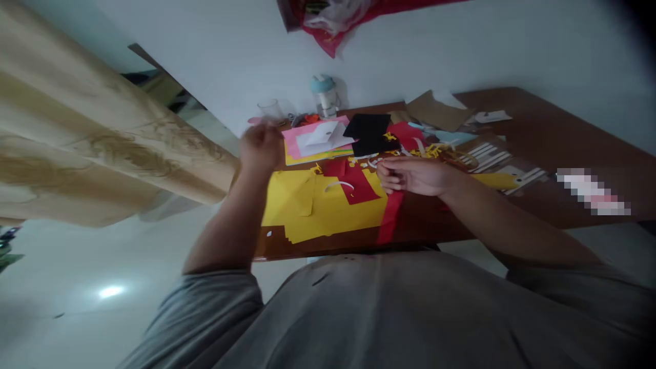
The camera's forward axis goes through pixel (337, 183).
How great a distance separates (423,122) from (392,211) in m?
0.537

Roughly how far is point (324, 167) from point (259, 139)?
0.939ft

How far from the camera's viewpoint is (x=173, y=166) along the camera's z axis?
0.888m

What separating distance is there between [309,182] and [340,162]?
0.139 meters

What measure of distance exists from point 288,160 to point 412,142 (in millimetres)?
427

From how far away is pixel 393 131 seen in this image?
58.9 centimetres

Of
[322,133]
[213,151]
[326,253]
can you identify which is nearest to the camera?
[326,253]

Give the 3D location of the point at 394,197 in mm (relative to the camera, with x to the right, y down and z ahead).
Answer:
(114, 36, 320)

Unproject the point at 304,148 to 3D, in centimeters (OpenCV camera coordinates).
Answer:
(-12.1, -17.3, 60.1)

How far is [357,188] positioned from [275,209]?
0.847 ft

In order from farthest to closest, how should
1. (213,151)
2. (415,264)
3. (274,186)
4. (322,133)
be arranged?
(213,151), (322,133), (274,186), (415,264)

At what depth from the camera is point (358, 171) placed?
0.522 m

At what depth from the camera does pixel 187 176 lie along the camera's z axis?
949mm

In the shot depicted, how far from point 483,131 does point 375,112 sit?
39.8 centimetres

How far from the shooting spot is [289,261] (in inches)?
15.63

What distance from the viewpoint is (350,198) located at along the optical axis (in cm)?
47.3

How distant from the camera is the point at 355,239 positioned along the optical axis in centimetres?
42.0

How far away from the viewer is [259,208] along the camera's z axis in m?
0.301

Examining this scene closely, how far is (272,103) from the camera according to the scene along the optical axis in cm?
62.6

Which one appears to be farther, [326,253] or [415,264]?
[326,253]

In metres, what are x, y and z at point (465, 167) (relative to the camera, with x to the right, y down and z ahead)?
(0.373, -0.060, 0.466)

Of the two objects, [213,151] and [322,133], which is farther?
[213,151]
